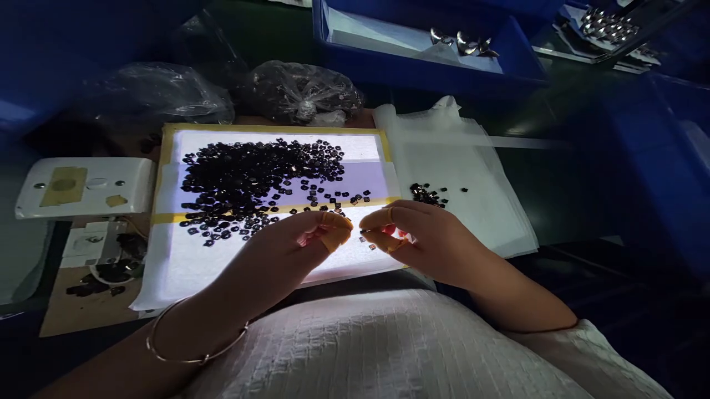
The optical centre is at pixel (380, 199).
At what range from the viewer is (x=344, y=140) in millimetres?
279

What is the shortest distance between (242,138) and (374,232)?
25.7cm

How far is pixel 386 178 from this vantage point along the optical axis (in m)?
0.275

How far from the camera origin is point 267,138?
0.251m

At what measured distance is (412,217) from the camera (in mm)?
139

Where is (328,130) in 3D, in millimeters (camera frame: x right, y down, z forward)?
(-86, -152, 288)

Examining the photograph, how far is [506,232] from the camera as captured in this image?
1.126 ft

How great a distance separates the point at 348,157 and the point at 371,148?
1.75 inches

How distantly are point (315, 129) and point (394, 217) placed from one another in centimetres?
25.3

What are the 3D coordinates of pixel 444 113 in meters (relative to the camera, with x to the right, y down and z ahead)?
(0.145, -0.260, 0.393)

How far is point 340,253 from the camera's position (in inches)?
9.02

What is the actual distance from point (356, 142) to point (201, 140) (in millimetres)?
209

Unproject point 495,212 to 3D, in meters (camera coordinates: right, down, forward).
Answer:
(0.234, 0.035, 0.352)

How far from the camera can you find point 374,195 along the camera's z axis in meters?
0.260

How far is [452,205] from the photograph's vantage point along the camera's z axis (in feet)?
1.086

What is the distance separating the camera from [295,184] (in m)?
0.244

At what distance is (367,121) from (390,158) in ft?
0.412
